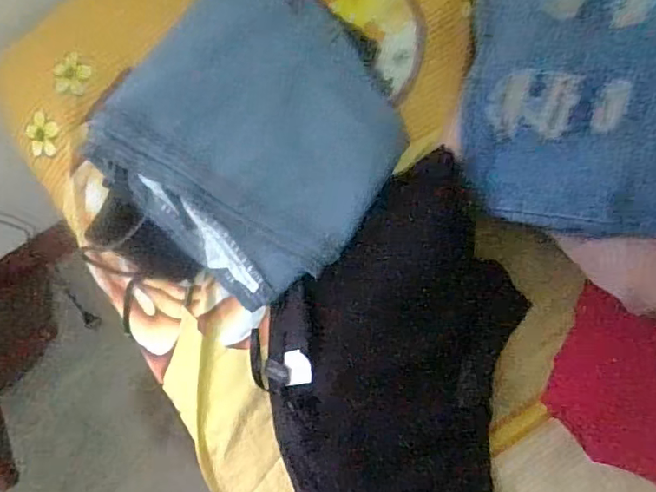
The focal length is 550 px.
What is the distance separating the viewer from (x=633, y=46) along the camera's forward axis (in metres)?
0.441

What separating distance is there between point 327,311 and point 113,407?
2.502 ft

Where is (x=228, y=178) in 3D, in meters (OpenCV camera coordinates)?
(-0.085, -0.056, 0.480)

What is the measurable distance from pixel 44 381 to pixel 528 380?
961 mm

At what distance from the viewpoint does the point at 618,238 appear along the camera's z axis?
453mm

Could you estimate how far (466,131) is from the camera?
497mm

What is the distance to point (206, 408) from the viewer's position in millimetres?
526

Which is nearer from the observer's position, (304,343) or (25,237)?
(304,343)

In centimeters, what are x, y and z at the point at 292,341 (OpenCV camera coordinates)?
(-3.3, 9.0, 50.9)

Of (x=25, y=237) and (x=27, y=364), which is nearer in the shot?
(x=25, y=237)

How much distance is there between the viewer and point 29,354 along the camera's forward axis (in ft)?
3.564

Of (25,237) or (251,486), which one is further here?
(25,237)

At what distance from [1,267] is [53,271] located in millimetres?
90

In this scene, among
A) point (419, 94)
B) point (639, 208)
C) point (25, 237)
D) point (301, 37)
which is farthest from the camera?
point (25, 237)

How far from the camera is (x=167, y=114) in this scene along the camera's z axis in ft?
1.511

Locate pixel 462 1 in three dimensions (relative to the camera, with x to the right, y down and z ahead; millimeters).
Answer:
(138, -249, 593)

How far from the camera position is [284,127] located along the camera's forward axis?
1.614ft

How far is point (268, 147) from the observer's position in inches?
19.25

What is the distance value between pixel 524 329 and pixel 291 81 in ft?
1.040

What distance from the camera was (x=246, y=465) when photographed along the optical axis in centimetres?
52.5

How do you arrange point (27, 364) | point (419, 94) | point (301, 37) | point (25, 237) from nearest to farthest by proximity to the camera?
1. point (301, 37)
2. point (419, 94)
3. point (25, 237)
4. point (27, 364)

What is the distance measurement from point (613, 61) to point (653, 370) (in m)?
0.339

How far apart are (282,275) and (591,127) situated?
0.914ft
